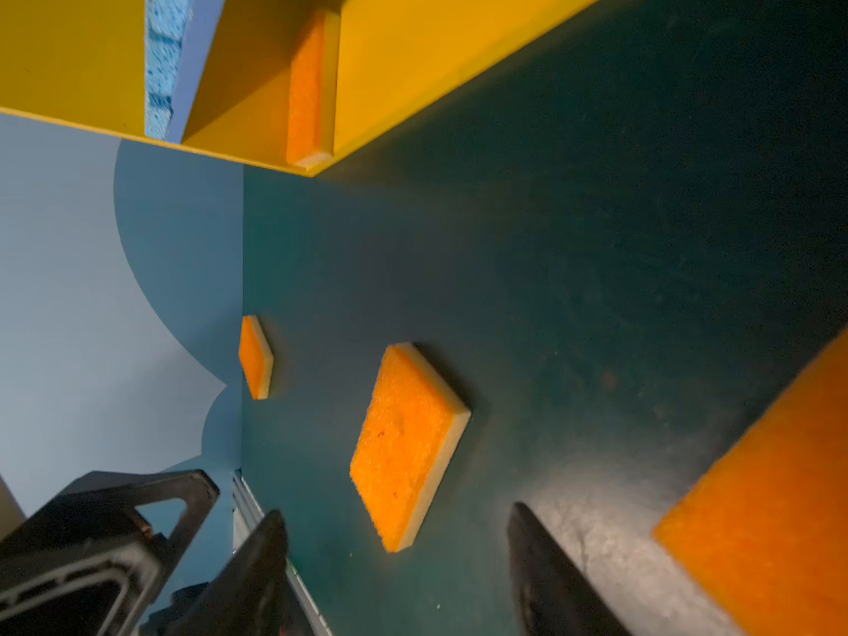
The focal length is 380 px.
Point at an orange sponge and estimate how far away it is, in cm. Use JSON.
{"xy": [418, 416], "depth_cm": 23.4}
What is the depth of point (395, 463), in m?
0.254
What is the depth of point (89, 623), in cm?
13.8
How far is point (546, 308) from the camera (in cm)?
18.2
